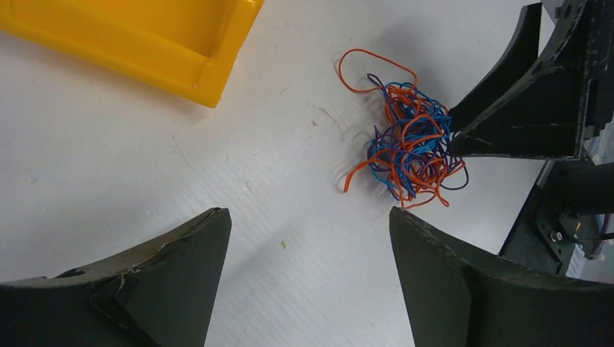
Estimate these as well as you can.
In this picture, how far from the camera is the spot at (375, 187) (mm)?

278 mm

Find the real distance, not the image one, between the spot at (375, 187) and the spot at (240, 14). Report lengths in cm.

17.5 cm

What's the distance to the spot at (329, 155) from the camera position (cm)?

26.3 cm

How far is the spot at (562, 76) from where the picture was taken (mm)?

199 mm

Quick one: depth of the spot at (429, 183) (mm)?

278 mm

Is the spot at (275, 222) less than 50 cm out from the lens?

yes

